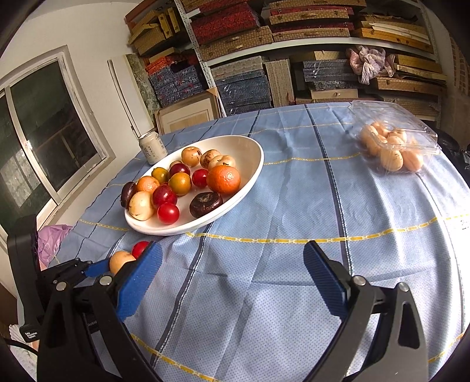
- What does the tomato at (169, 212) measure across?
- about 3.1 cm
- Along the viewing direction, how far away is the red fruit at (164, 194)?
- about 25.4 cm
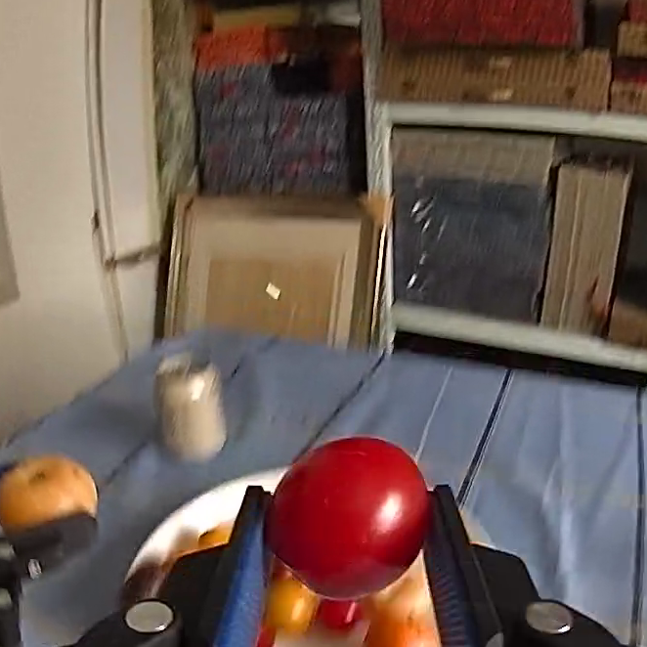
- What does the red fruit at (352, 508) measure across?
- about 3.0 cm
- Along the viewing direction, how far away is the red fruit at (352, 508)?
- about 10.2 cm
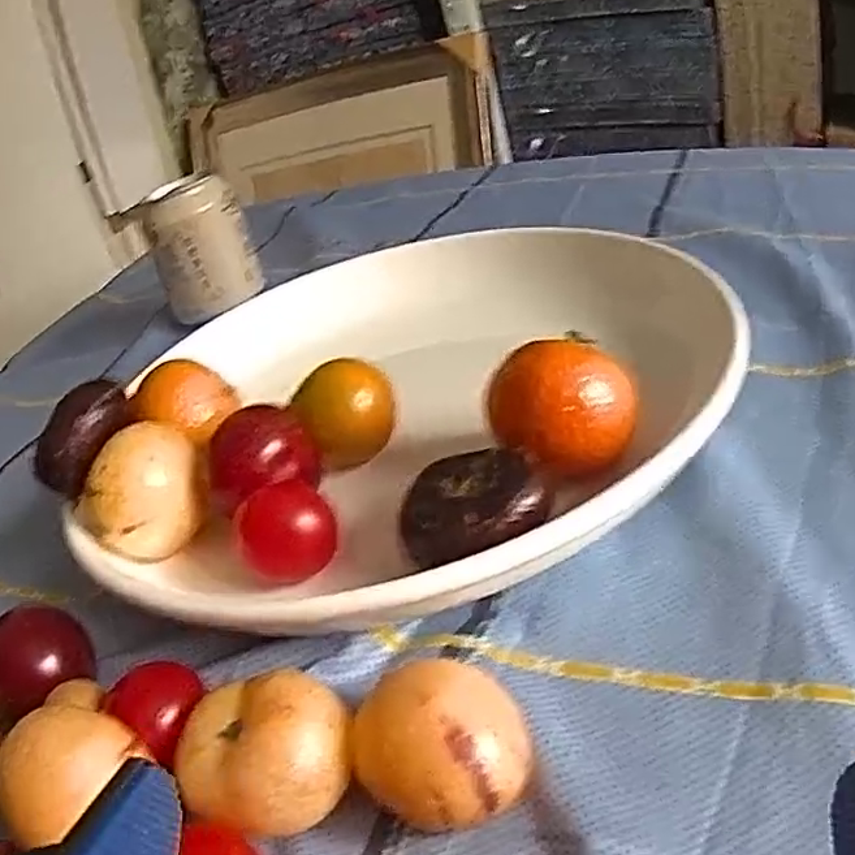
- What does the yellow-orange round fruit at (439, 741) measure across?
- about 4.0 cm
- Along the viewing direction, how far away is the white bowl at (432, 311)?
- about 36.8 cm
